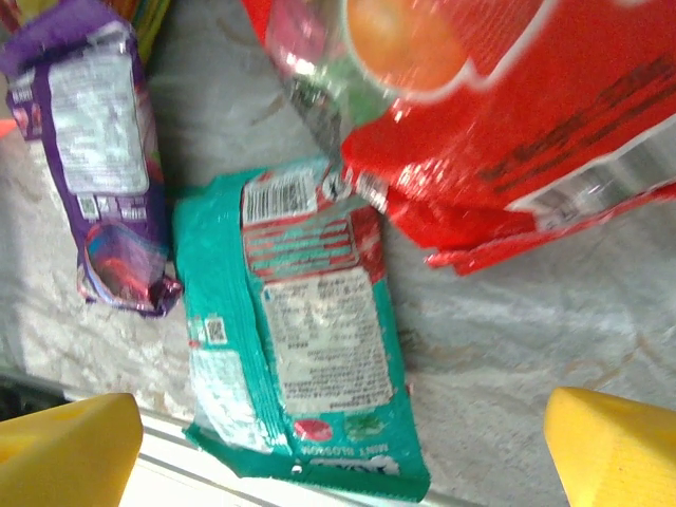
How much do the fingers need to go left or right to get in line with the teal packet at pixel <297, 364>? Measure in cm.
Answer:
1.9cm to the left
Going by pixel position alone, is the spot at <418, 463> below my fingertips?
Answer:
Yes
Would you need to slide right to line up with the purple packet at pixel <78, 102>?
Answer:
No
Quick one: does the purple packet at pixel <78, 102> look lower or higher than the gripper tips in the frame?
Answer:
Higher
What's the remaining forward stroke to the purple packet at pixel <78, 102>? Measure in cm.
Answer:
13.7cm
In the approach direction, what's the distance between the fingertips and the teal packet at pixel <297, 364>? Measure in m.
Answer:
0.072m
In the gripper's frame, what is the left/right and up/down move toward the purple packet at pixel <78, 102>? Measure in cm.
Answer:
12.4cm to the left, 5.4cm up
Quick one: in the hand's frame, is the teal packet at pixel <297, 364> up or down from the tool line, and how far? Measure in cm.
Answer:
4.8cm down
